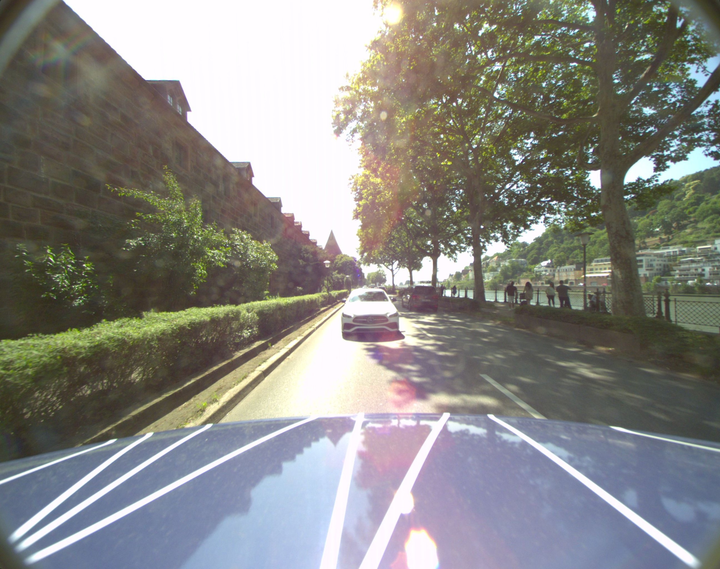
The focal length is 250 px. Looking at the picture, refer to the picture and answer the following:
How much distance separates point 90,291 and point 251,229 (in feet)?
43.9

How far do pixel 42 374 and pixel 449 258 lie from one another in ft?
163

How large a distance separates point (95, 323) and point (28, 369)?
211 inches

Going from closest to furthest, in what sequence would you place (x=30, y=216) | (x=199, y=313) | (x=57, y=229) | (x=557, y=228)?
(x=30, y=216) → (x=57, y=229) → (x=199, y=313) → (x=557, y=228)

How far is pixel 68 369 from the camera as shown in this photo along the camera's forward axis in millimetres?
2130

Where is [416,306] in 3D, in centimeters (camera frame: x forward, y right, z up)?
(1441, 316, -109)

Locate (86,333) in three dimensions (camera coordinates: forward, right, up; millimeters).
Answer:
(5700, -6195, -1047)

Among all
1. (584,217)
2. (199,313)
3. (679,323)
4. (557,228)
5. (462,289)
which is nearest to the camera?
(679,323)

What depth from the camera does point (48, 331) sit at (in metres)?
5.60

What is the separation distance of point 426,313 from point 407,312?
1336 millimetres

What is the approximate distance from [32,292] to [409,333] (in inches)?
367

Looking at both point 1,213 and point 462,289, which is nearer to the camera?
point 1,213

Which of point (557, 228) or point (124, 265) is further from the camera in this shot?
point (557, 228)

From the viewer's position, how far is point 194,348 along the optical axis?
370cm

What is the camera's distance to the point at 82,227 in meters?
6.88

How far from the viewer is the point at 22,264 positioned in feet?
19.5

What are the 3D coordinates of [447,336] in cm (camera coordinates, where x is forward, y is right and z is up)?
(828, 282, -160)

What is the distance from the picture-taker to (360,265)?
74.9m

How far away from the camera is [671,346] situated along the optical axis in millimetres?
4993

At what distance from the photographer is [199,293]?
1231 centimetres

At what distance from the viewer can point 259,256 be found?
13526mm

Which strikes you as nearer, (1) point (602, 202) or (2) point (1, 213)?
(2) point (1, 213)

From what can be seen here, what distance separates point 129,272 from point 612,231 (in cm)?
1450
